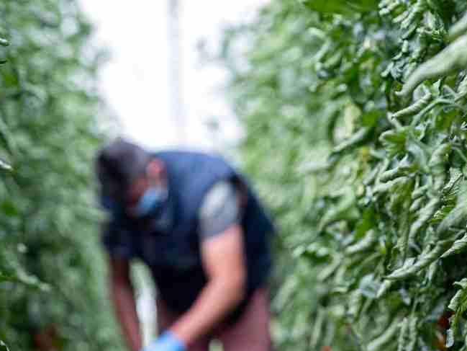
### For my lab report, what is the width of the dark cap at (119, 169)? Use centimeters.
It measures about 15.3 centimeters.

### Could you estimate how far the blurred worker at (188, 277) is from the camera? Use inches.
I'd say 178.6 inches.

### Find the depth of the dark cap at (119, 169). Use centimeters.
426.5 centimeters from the camera.

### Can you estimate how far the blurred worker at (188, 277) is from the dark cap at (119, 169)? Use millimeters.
approx 496 millimeters

